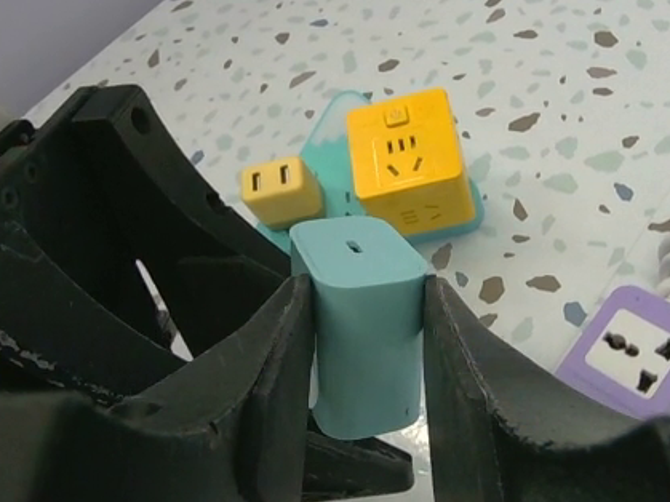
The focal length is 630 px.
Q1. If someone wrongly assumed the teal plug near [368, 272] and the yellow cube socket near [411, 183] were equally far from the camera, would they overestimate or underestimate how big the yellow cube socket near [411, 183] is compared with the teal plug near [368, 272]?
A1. underestimate

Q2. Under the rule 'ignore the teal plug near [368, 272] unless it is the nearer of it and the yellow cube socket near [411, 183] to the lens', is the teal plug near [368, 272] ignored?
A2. no

